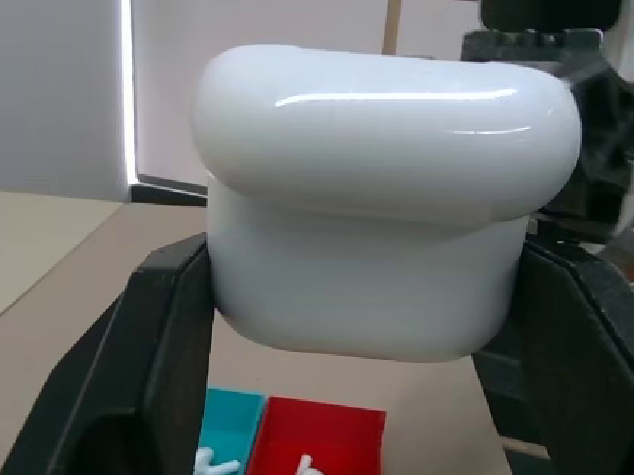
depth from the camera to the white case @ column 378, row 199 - 7.7 centimeters
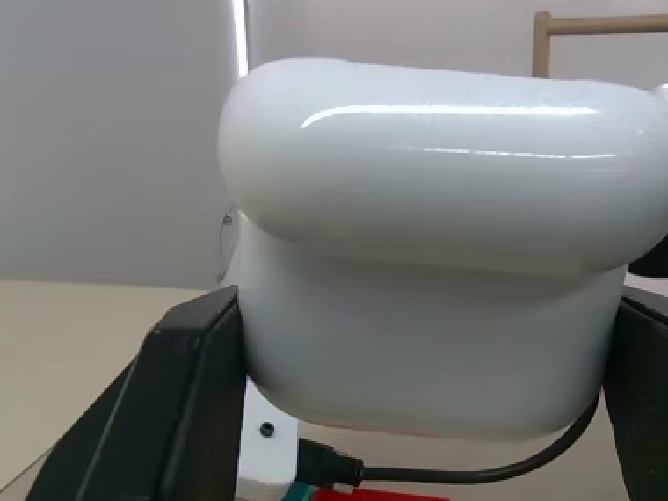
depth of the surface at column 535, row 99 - 7.4 centimeters
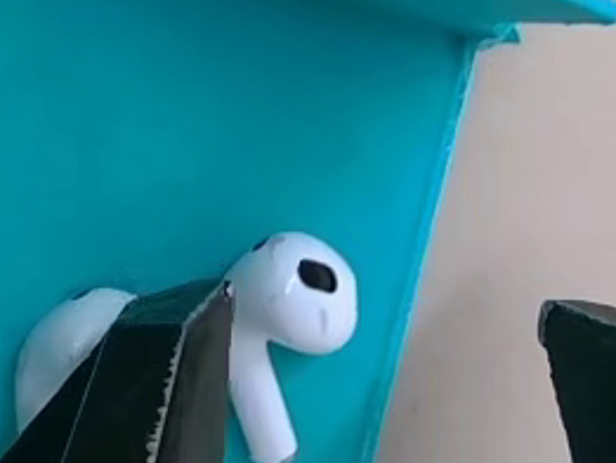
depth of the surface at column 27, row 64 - 10.1 centimeters
